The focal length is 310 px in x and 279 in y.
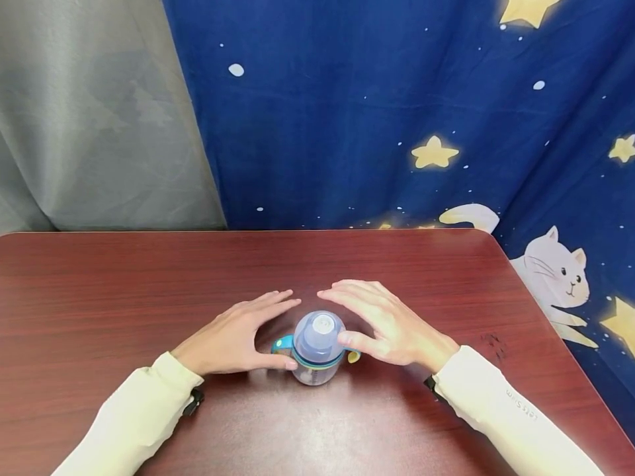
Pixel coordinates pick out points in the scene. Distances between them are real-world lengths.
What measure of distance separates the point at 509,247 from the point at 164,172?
0.70 m

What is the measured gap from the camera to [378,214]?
656mm

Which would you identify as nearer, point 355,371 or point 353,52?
point 353,52

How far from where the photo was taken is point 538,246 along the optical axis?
22.65 inches

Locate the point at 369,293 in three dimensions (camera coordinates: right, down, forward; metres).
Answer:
(0.066, 0.077, 0.391)

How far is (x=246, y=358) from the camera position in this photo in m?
0.38

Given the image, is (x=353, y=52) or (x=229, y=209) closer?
(x=353, y=52)

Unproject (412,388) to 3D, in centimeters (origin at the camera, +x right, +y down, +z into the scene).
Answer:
(14.1, 24.7, 45.2)

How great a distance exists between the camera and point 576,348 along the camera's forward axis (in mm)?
505

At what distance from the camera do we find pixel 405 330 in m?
0.36

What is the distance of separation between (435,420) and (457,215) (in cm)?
44.6

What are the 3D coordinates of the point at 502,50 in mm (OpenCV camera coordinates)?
(249, -282, 400)

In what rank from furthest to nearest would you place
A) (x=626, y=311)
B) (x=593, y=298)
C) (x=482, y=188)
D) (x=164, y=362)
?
(x=482, y=188) → (x=593, y=298) → (x=626, y=311) → (x=164, y=362)

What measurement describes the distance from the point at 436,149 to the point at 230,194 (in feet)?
1.24

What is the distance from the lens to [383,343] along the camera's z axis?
0.34m

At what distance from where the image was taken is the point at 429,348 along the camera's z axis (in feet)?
1.19

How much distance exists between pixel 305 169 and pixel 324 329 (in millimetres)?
313

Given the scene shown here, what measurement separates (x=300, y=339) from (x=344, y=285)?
92 millimetres

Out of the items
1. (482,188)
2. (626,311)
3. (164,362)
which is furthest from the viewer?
(482,188)

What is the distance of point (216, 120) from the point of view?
18.20 inches

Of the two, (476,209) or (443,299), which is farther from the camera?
(476,209)

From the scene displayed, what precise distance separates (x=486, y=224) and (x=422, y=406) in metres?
0.46

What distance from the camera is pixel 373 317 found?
36.4 cm
